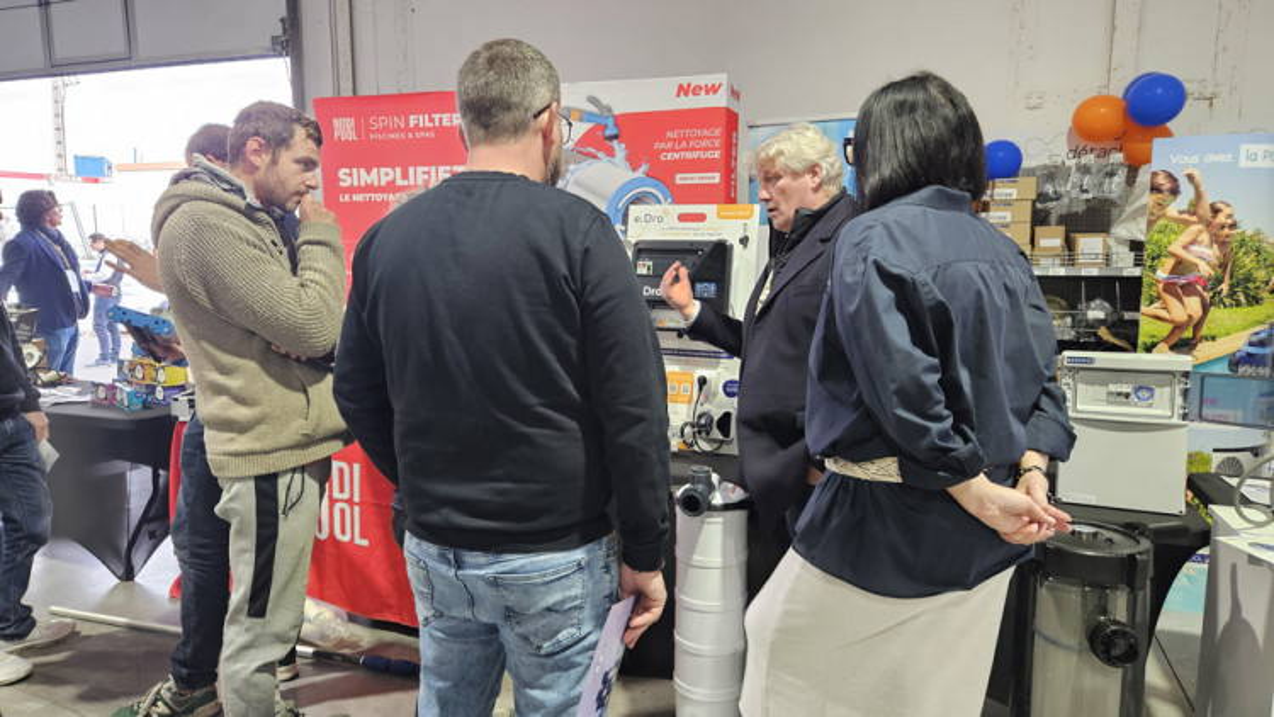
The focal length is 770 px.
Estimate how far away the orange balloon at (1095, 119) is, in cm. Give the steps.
Edges: (1071, 120), (1125, 120)
True span ≈ 27.5 cm
Apparent span = 1125 − 1071 = 54 px
Distance = focal length × true span / apparent span = 770 × 27.5 / 54 = 392.1 cm
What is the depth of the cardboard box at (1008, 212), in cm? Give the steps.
Edges: (984, 212), (1032, 212)
True span ≈ 24.2 cm
Apparent span = 1032 − 984 = 48 px
Distance = focal length × true span / apparent span = 770 × 24.2 / 48 = 388.2 cm
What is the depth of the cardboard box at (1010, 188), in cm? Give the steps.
Edges: (989, 189), (1037, 188)
True span ≈ 23.5 cm
Apparent span = √((1037 − 989)² + (189 − 188)²) = 48 px
Distance = focal length × true span / apparent span = 770 × 23.5 / 48 = 377.0 cm
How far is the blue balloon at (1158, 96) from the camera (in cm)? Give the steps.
Edges: (1122, 99), (1187, 99)
True span ≈ 30.7 cm
Apparent span = 1187 − 1122 = 65 px
Distance = focal length × true span / apparent span = 770 × 30.7 / 65 = 363.7 cm
